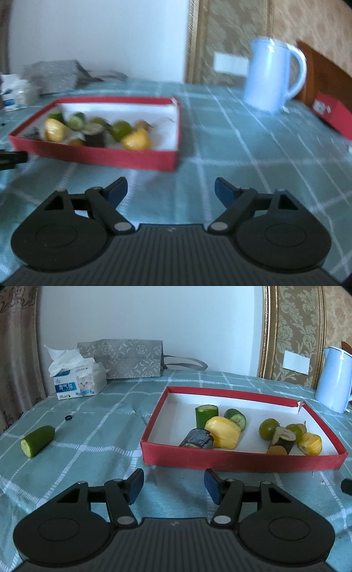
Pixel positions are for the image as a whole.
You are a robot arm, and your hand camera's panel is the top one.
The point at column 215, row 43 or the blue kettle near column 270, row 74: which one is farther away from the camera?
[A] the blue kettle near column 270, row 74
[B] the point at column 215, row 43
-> B
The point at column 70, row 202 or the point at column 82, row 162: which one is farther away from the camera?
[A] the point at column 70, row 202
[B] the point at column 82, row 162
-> B
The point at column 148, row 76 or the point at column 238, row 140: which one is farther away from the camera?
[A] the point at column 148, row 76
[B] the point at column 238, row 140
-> A
